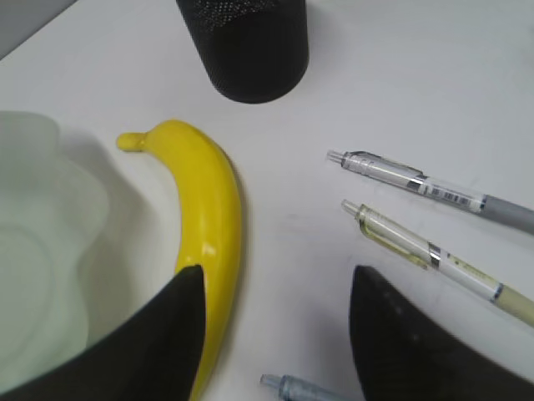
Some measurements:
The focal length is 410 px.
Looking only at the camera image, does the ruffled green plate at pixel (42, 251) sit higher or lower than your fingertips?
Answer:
higher
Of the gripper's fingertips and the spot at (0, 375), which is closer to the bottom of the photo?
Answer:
the spot at (0, 375)
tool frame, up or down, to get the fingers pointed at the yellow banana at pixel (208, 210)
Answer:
down
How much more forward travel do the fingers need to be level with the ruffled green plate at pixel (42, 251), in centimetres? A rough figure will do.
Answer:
13
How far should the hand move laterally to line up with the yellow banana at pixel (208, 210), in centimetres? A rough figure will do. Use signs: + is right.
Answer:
-4
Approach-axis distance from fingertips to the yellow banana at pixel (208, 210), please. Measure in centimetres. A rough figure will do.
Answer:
11
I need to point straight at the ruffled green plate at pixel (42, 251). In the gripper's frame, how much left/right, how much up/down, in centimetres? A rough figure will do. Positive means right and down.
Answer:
[-15, 6]
